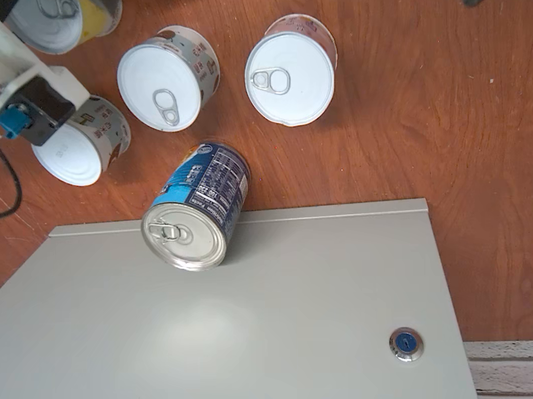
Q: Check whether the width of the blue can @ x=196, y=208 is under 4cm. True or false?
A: false
